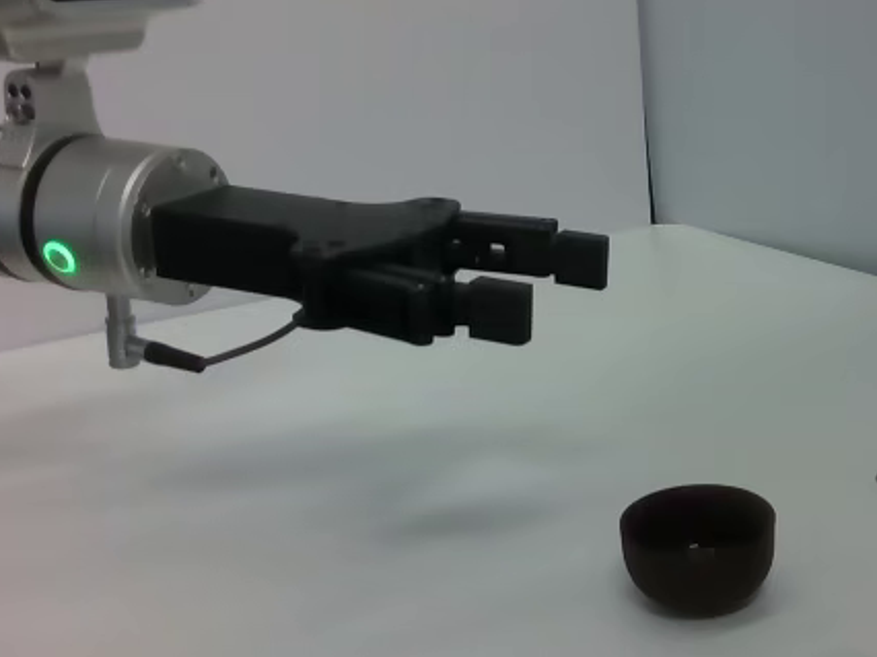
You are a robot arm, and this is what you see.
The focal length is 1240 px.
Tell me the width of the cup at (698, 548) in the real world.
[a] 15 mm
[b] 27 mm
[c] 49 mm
c
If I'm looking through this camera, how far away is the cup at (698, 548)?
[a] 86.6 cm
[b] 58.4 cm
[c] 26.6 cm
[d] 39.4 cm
d
